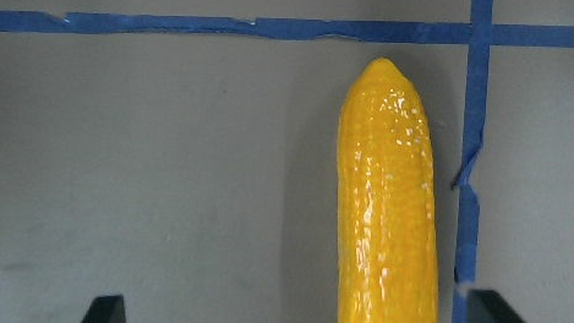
L/R offset to the yellow-orange corn at column 384, row 151 from the tips, in cm?
=> Right 4.4 centimeters.
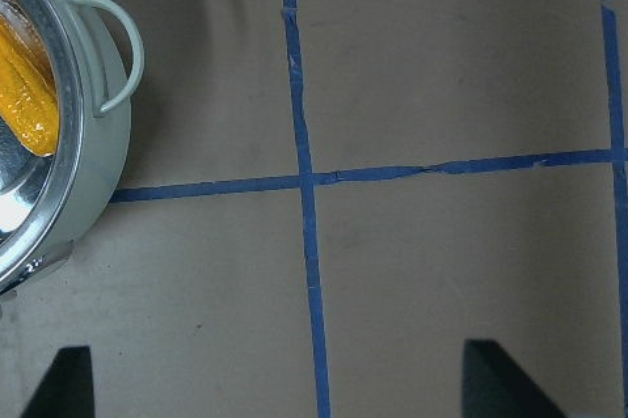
L/R offset to the yellow-orange corn at column 17, row 79 from the tips, in cm?
=> Left 15.4 centimeters.
